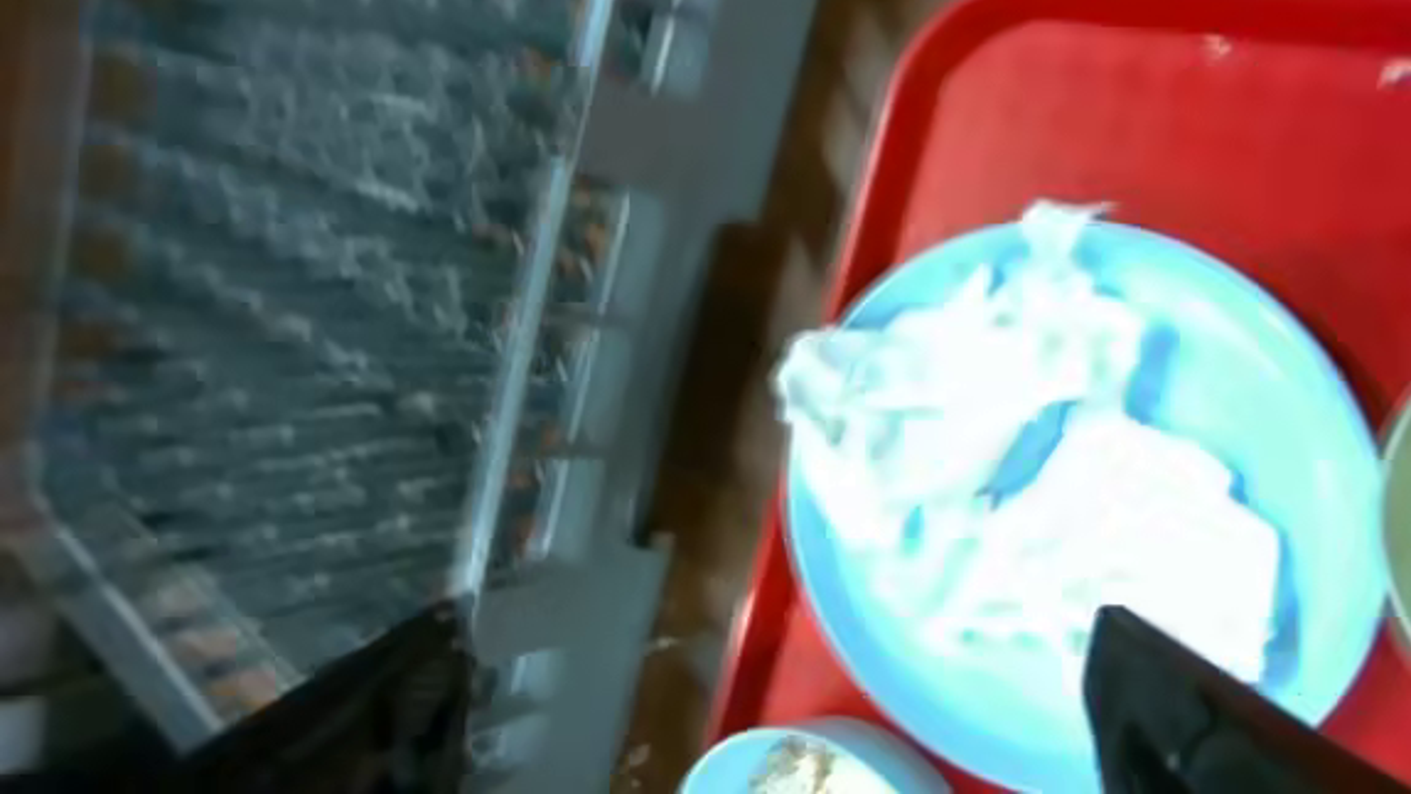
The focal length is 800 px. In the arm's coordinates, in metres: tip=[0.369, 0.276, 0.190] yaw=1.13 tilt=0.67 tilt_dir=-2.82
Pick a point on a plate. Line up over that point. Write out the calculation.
Plate: pixel (878, 623)
Going straight down, the gripper lands at: (1060, 475)
Offset right in the picture ≈ -0.065 m
Offset up in the picture ≈ -0.058 m
Picture right, in the arm's axes = (cos(yaw), sin(yaw)) = (cos(1.13), sin(1.13)) = (0.427, 0.904)
Picture up, in the arm's axes = (-sin(yaw), cos(yaw)) = (-0.904, 0.427)
Move = offset right * picture right + offset up * picture up = -0.065 * (0.427, 0.904) + (-0.058) * (-0.904, 0.427) = (0.025, -0.084) m
Goal = tip + move = (0.369, 0.276) + (0.025, -0.084) = (0.394, 0.192) m
Length of the move = sqrt(0.025^2 + (-0.084)^2) = 0.088 m
Lined up to begin with (within 0.02 m)? 0.088 >= 0.02, so no
